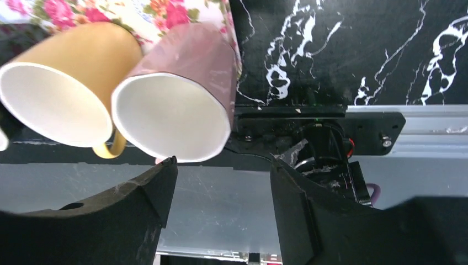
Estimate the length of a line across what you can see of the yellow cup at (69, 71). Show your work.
Real size ≈ 10.1 cm
Opposite edges: (56, 141), (78, 26)
Size in the image = √((78 − 56)² + (141 − 26)²) = 117 px
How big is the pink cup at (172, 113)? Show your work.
Real size ≈ 11.5 cm
Opposite edges: (141, 149), (232, 49)
Size in the image = √((232 − 141)² + (149 − 49)²) = 135 px
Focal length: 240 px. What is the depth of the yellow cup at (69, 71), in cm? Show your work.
Distance = focal length × real size / size in the image = 240 × 10.1 / 117 = 20.7 cm
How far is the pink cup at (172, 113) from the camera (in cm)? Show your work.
Distance = focal length × real size / size in the image = 240 × 11.5 / 135 = 20.4 cm
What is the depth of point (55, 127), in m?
0.201
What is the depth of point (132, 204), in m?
0.083
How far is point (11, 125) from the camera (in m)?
0.205
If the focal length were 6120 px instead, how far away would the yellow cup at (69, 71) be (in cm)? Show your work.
Distance = focal length × real size / size in the image = 6120 × 10.1 / 117 = 528.3 cm
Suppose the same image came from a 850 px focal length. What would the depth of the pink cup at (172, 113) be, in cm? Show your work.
Distance = focal length × real size / size in the image = 850 × 11.5 / 135 = 72.4 cm
